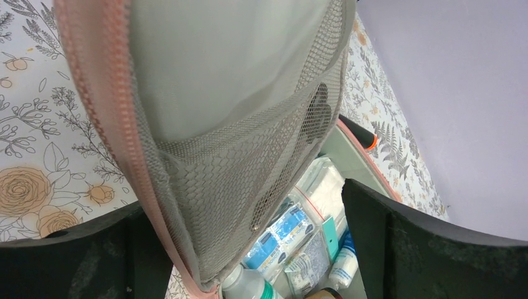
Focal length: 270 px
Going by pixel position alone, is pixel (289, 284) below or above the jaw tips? below
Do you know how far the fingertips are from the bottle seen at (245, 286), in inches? about 6.2 in
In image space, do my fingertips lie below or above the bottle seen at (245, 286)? above
